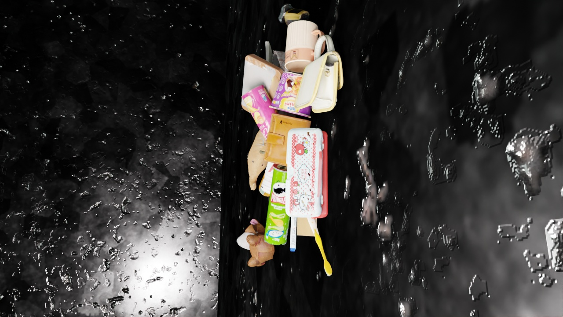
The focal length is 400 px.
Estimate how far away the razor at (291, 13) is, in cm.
116.6
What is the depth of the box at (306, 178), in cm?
91.2
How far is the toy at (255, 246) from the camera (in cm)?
139.8
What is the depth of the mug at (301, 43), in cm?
100.8
